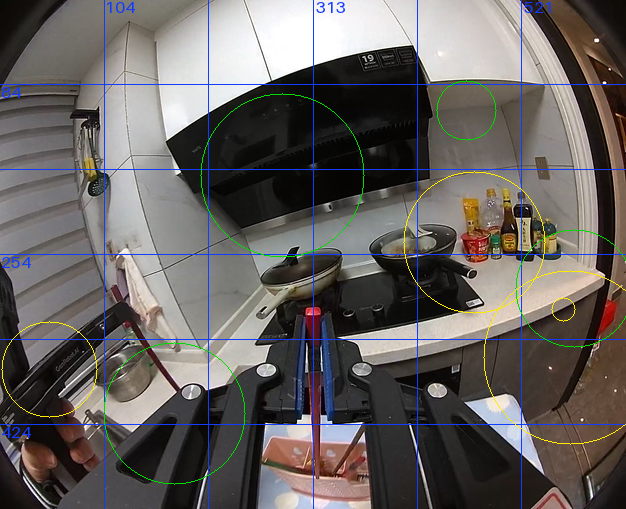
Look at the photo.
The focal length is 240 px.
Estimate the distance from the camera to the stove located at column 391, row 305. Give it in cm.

77.2

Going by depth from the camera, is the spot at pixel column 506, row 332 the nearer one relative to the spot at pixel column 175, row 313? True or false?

true

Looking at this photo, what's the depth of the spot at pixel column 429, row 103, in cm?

55.3

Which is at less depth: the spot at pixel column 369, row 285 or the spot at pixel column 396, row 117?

spot at pixel column 396, row 117

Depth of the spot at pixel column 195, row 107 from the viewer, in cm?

64.8

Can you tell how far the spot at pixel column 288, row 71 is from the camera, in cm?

56.4

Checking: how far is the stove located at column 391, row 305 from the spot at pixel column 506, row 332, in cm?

39.3

